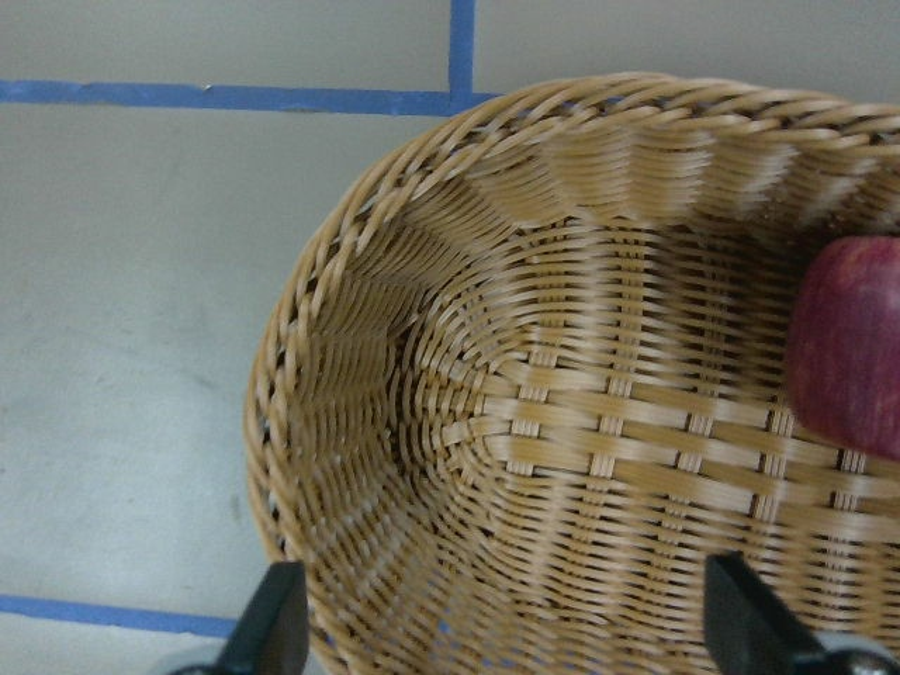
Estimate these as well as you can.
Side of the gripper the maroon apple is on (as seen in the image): right
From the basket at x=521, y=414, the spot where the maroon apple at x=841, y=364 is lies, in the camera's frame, 8.9 cm to the right, 2.3 cm up and 6.8 cm back.
